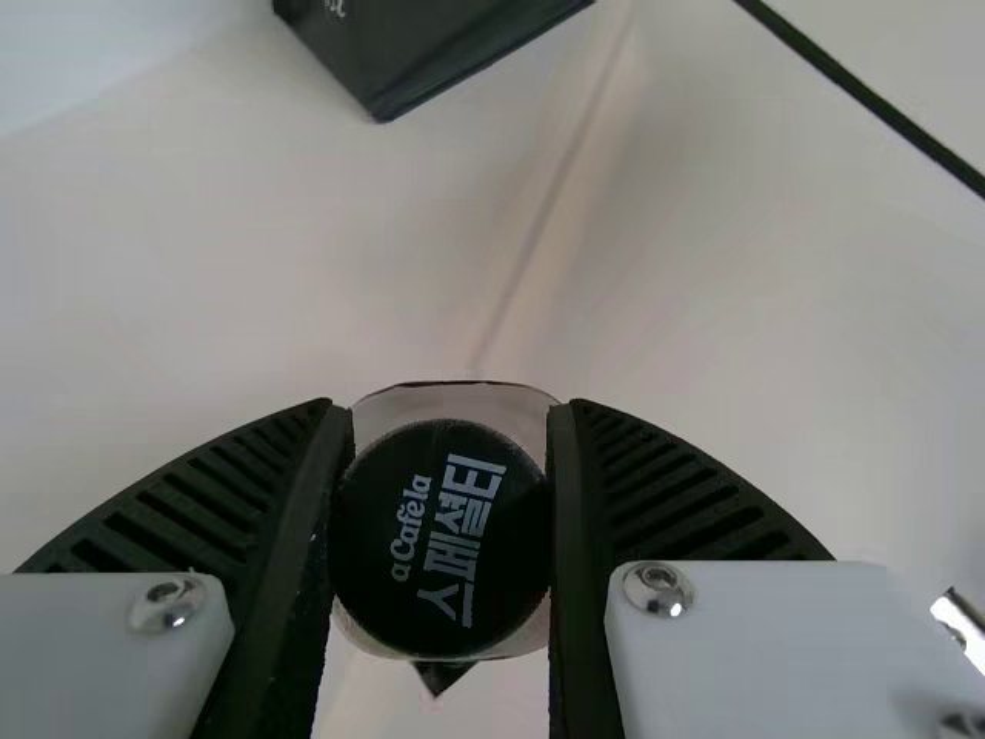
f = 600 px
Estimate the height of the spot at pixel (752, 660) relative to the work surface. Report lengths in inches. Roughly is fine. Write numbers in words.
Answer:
ten inches
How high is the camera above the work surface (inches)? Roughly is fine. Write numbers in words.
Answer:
thirteen inches
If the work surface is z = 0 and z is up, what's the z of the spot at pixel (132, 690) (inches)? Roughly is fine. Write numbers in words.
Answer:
ten inches
